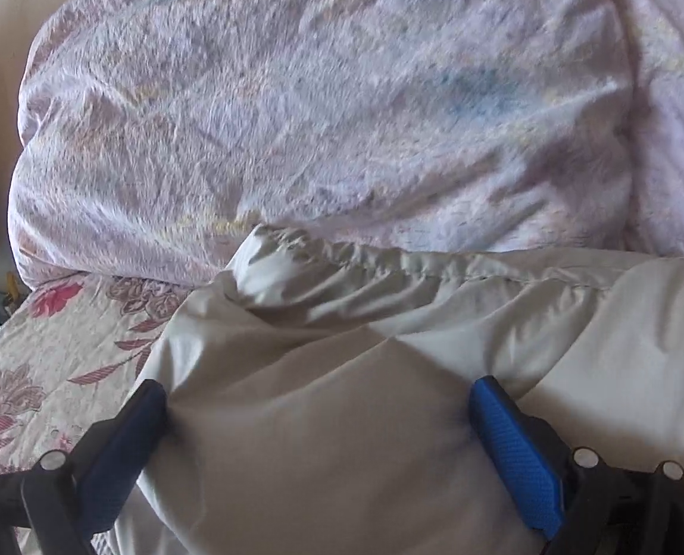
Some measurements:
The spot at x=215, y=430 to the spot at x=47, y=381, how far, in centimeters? 22.3 cm
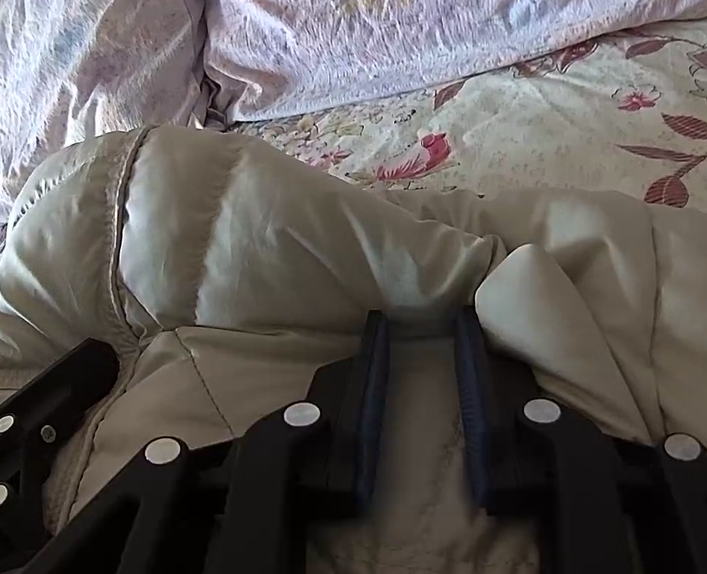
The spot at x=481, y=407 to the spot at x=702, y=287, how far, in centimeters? 6.3 cm
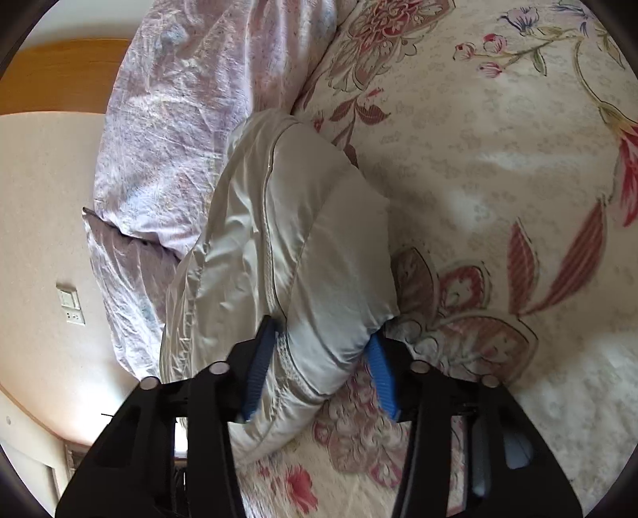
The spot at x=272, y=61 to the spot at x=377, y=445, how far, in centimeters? 35.8 cm
